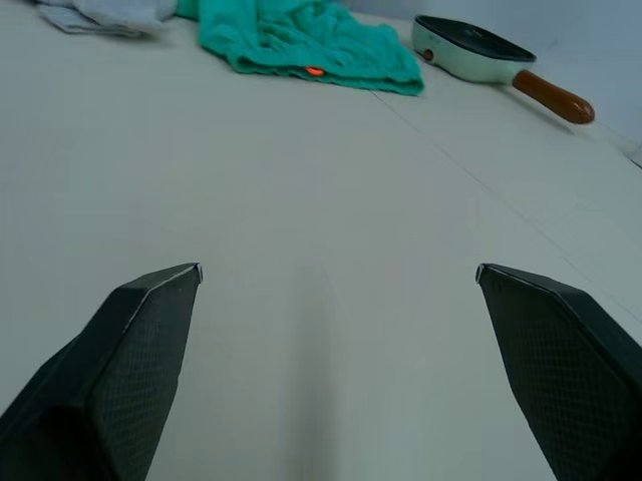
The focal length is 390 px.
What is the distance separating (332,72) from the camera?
0.41 meters

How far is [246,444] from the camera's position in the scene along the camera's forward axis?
0.13 metres

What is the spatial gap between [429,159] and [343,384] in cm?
23.2

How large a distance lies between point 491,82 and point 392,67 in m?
0.21

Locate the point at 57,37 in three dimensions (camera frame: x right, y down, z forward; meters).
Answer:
(-0.228, -0.173, 0.335)

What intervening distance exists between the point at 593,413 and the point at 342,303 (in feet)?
0.43

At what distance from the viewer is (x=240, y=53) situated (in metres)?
0.36

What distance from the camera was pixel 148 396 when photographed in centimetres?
6.8

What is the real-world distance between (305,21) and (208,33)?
125 mm

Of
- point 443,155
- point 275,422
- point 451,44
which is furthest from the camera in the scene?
point 451,44

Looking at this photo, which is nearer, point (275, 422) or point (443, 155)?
point (275, 422)

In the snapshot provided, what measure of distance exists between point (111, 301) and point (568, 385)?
8.0 centimetres

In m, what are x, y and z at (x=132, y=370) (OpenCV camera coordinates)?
(-0.030, 0.021, 0.063)

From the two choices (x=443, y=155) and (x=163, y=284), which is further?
(x=443, y=155)

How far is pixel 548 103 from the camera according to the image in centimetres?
50.2

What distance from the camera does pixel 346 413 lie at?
148 mm

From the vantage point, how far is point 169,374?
0.259ft

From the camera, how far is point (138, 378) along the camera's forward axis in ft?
0.21

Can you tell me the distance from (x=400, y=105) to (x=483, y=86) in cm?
21.7

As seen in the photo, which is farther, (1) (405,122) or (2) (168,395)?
(1) (405,122)

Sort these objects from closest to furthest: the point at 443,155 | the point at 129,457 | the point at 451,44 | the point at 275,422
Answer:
the point at 129,457, the point at 275,422, the point at 443,155, the point at 451,44

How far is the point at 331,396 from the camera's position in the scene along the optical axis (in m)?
0.15

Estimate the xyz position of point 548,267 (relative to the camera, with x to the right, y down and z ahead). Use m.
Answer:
(0.148, 0.019, 0.255)
